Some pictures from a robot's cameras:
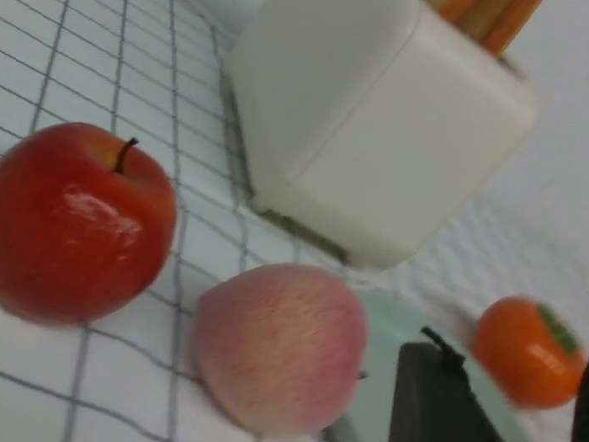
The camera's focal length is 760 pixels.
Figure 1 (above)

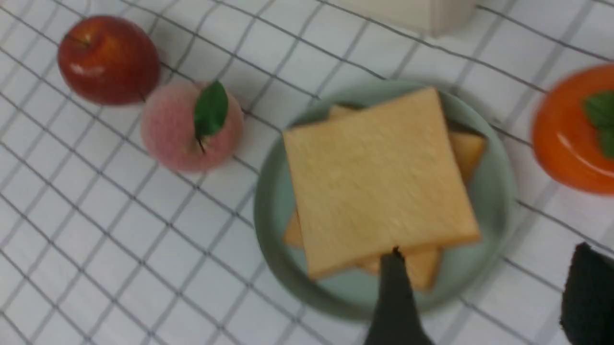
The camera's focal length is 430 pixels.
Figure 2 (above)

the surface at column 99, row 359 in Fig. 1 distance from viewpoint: 310 mm
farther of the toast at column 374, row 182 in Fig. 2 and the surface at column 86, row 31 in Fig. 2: the surface at column 86, row 31 in Fig. 2
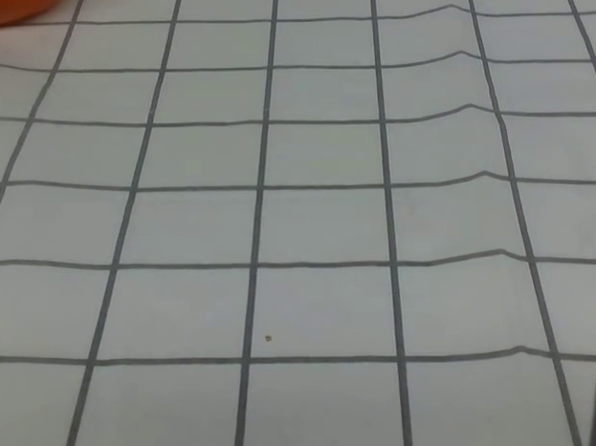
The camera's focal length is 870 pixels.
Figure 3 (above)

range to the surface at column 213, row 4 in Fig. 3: 431 mm
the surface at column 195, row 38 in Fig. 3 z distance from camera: 409 mm
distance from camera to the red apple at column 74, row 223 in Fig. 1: 263 mm
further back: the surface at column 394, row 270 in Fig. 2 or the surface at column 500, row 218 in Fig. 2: the surface at column 500, row 218 in Fig. 2
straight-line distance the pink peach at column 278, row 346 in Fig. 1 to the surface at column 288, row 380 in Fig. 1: 15 mm
